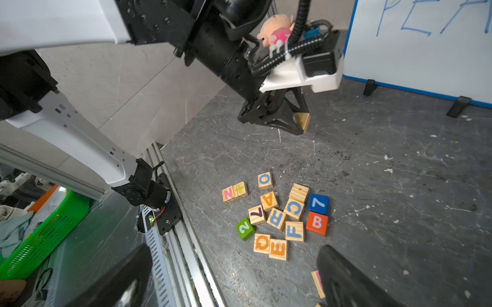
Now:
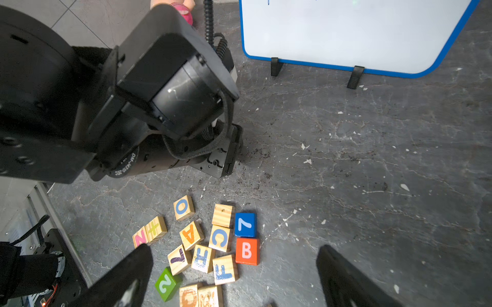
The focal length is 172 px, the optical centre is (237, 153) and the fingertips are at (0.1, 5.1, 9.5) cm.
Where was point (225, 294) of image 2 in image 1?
[291, 250]
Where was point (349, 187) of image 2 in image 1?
[430, 199]
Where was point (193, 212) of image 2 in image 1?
[272, 185]
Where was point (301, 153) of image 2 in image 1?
[382, 162]
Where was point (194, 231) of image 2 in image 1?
[273, 198]
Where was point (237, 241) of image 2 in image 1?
[310, 214]
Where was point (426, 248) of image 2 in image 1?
out of view
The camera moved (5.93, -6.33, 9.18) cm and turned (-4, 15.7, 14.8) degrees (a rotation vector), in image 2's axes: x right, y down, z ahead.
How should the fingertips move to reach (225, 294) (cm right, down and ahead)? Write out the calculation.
Match in image 1: (291, 250)
Lens distortion: small
With the camera's turn undone = (291, 250) rotated by (4, -15.7, -14.8) degrees = (261, 220)
Shift in y = 220 − 294 = -74 px
Pixels from centre = 220 − 153 = 67 px
Depth = (focal length × move down − pixels from centre × move ahead) ÷ shift = (172 × (-6.33) − 67 × 9.18) ÷ (-74) = (-1088.76 − 615.06) ÷ (-74) = -1703.82 ÷ (-74) = 23.0 cm
Right of the camera ≈ -1.5 cm
Down from the camera ≈ 17.6 cm
From the fingertips = (right, down, depth) − fingertips = (-1.5, 17.6, 23.0) − (0.1, 5.1, 9.5) = (-1.6, 12.5, 13.5) cm
Between the fingers? no
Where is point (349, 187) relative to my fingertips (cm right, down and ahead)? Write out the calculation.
Match in image 1: (430, 199)
Lens distortion: small
With the camera's turn undone = (430, 199) rotated by (4, -15.7, -14.8) degrees = (349, 144)
Shift in y = 144 − 187 = -43 px
Pixels from centre = 144 − 153 = -9 px
Depth = (focal length × move down − pixels from centre × move ahead) ÷ shift = (172 × (-6.33) − (-9) × 9.18) ÷ (-43) = (-1088.76 − (-82.62)) ÷ (-43) = -1006.14 ÷ (-43) = 23.4 cm
Right of the camera ≈ 15.3 cm
Down from the camera ≈ 4.3 cm
From the fingertips = (right, down, depth) − fingertips = (15.3, 4.3, 23.4) − (0.1, 5.1, 9.5) = (15.2, -0.8, 13.9) cm
Between the fingers? no
